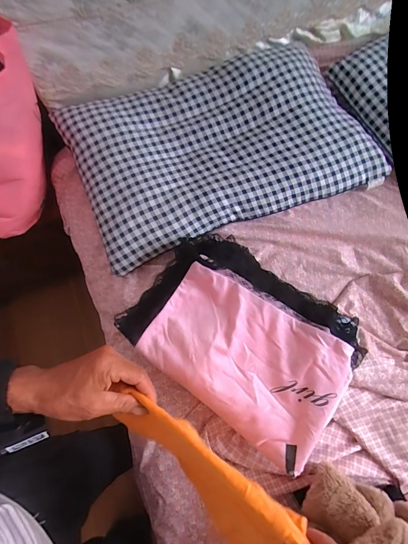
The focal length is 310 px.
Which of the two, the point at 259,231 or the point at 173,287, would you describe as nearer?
the point at 173,287

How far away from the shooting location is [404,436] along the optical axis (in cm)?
55.9

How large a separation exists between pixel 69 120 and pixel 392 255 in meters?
0.790

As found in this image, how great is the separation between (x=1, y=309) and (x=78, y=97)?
0.837 meters

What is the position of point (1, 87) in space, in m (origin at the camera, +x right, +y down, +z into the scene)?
(-0.356, -0.325, 0.550)

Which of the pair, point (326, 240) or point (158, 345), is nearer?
point (158, 345)

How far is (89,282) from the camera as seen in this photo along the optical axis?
771 mm

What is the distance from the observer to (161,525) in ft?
1.907

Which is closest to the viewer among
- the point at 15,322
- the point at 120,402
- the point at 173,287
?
the point at 120,402

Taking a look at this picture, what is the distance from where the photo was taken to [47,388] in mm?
316

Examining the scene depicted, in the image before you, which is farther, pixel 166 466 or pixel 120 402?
pixel 166 466

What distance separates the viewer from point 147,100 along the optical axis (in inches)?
30.43

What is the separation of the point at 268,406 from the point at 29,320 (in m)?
1.070

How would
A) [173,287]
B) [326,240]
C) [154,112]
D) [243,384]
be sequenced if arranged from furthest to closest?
[154,112]
[326,240]
[173,287]
[243,384]

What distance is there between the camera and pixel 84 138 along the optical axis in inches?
28.22

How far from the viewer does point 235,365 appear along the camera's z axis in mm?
564

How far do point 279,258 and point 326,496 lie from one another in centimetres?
43.3

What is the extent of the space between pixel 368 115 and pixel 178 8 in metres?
0.504

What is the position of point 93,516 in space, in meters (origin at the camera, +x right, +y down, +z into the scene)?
(-0.240, 0.531, 0.679)

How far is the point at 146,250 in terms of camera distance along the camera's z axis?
67.9 cm

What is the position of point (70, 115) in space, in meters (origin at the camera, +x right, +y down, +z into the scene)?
(-0.313, -0.367, 0.735)

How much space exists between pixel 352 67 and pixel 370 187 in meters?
0.279

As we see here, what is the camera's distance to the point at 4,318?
3.974 feet
